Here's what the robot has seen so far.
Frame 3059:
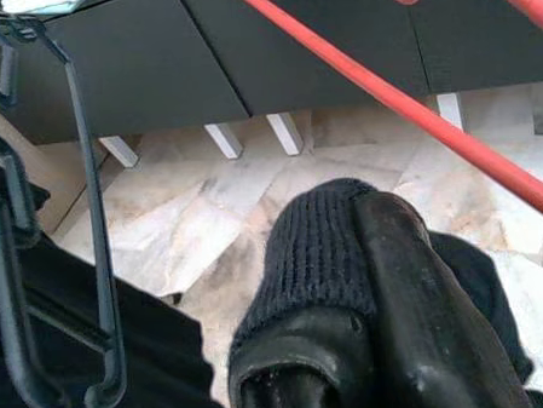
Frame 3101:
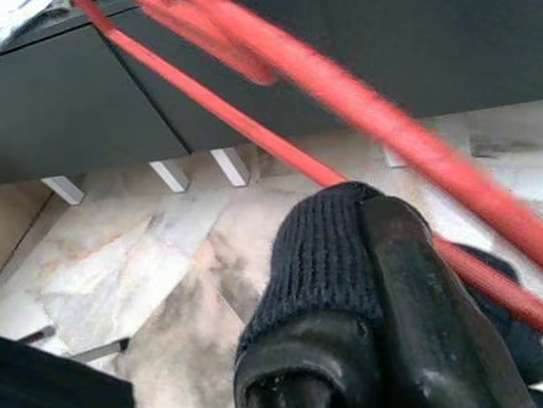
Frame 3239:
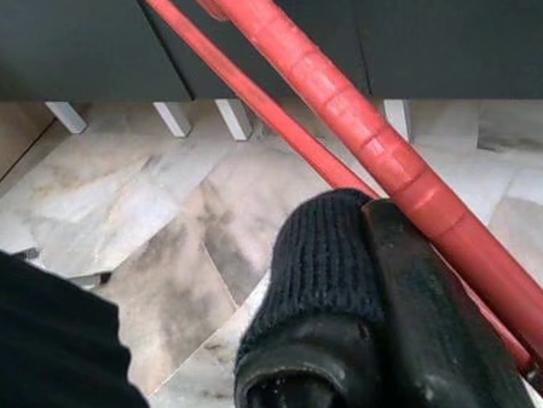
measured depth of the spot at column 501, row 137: 0.927 metres.
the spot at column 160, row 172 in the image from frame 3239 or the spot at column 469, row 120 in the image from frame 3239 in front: The spot at column 469, row 120 in the image from frame 3239.
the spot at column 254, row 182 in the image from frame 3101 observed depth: 1.185 metres.
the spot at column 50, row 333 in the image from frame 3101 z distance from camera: 1.167 metres.
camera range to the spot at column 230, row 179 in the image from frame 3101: 1.211 metres.
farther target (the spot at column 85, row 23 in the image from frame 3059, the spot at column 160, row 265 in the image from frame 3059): The spot at column 160, row 265 in the image from frame 3059.
